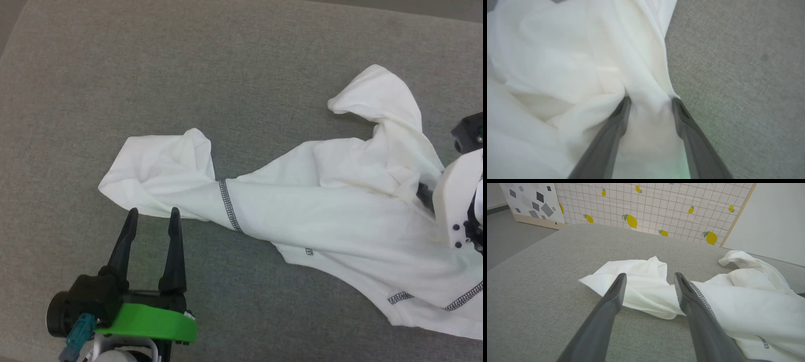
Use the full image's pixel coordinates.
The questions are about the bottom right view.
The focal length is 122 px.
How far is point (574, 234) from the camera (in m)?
0.341
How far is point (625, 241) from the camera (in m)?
0.331
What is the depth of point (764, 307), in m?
0.143
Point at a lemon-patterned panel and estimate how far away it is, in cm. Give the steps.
Pixel: (636, 208)
Endpoints: (563, 214), (737, 214)
Size in the image = 737 - 563 = 174 px
True size ≈ 125.5 cm
Depth = focal length × true size / size in the image = 122 × 125.5 / 174 = 88.0 cm
